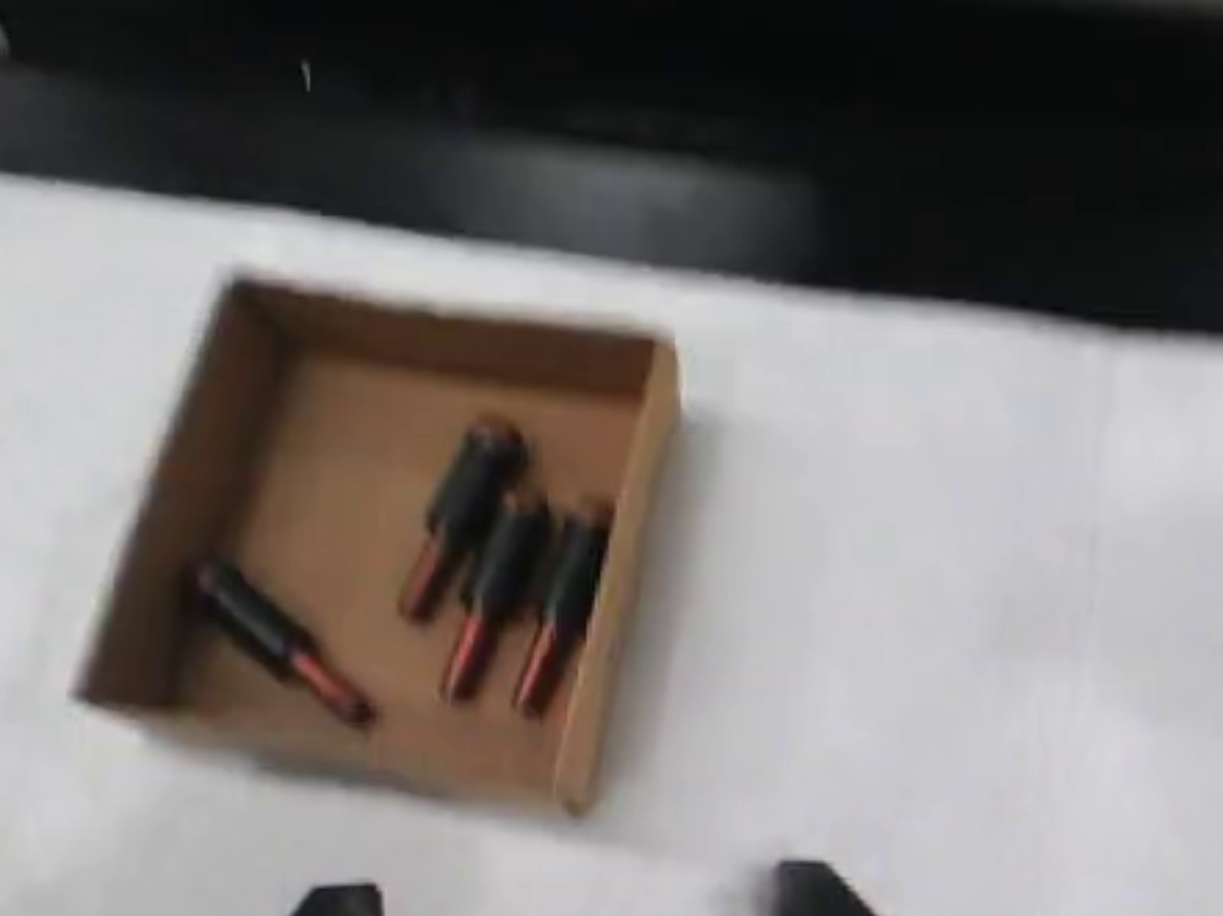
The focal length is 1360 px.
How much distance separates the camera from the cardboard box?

That's 43.4 cm.

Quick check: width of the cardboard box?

Around 14.9 cm, I'd say.

